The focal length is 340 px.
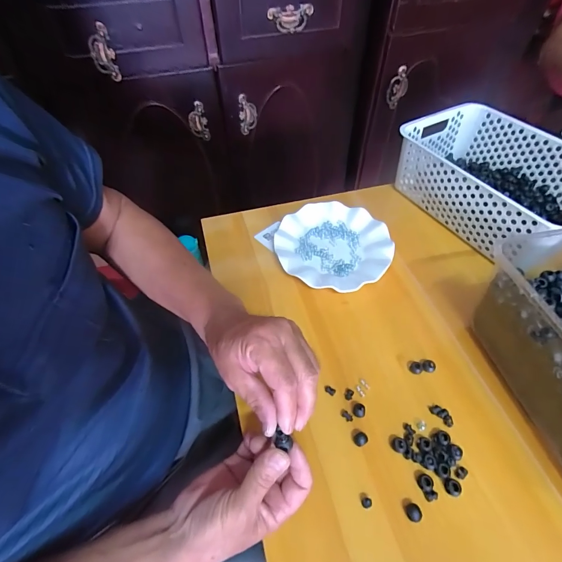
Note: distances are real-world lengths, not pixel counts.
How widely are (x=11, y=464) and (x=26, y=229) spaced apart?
0.517 ft

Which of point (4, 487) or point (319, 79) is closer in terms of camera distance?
point (4, 487)

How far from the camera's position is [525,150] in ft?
1.931

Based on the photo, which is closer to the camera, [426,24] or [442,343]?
[442,343]

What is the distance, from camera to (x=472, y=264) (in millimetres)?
534

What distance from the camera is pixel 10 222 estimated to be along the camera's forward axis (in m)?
0.222

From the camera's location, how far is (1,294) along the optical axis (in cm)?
21.2

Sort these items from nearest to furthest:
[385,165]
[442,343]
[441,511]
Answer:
[441,511] → [442,343] → [385,165]

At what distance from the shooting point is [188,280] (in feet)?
1.232

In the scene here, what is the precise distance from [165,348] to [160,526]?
22.2 centimetres

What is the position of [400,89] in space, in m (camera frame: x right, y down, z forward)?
(0.276, -0.442, 0.776)

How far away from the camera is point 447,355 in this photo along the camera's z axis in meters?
0.440

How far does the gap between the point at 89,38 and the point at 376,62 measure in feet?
1.811

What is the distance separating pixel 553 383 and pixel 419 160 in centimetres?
37.7

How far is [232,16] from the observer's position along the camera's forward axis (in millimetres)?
627

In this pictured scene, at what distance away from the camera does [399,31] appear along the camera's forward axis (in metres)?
0.686

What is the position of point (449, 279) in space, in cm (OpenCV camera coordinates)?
(25.9, -0.2, 51.5)

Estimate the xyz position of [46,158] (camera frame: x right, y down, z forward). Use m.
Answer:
(-0.187, -0.097, 0.268)

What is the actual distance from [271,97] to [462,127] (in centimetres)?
40.5

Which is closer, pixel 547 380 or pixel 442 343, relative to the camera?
pixel 547 380

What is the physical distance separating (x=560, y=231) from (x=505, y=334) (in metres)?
0.161

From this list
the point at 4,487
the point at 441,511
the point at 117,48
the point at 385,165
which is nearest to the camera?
the point at 4,487

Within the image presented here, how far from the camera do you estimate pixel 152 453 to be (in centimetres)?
36.5
